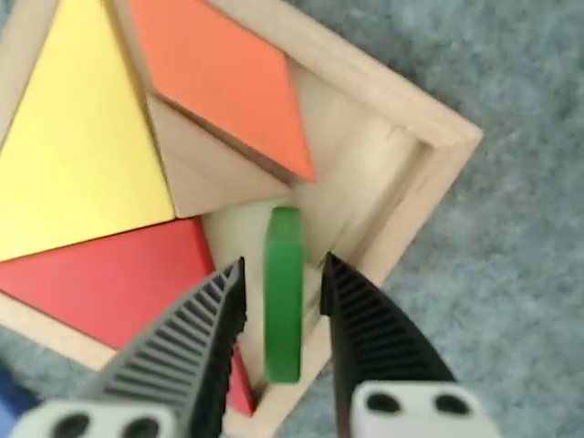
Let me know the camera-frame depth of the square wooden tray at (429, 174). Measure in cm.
Close to 11.4 centimeters.
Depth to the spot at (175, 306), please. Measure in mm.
The depth is 100 millimeters.
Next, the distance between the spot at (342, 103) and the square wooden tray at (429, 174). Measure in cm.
It comes to 3.1 centimeters.
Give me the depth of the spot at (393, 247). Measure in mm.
Around 120 millimeters.
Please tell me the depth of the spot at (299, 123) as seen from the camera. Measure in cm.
Close to 11.1 centimeters.
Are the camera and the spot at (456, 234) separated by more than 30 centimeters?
no
